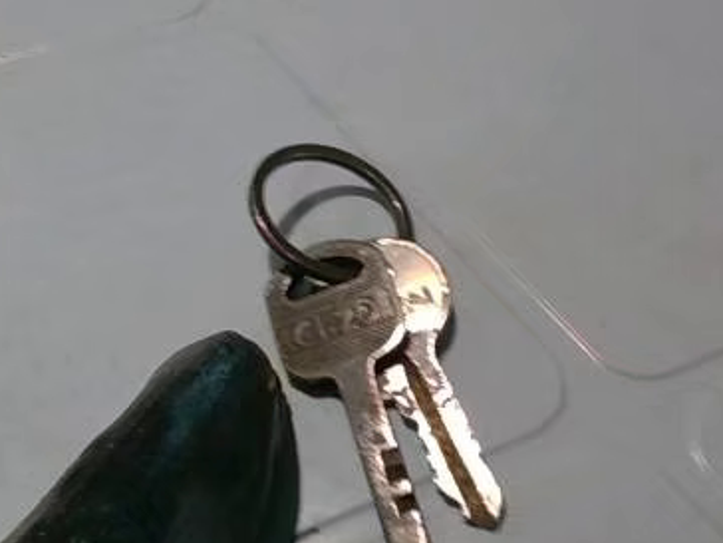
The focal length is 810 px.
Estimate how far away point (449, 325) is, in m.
0.116
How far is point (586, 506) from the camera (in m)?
0.101
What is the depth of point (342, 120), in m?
0.139
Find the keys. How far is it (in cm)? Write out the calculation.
Pixel: (370, 366)
Endpoints: (288, 379), (440, 341)
Span in pixels = √((440 - 288)² + (379 - 341)²) = 157 px
Actual span ≈ 2.1 cm
Depth = focal length × actual span / span in pixels = 810 × 2.1 / 157 = 10.8 cm
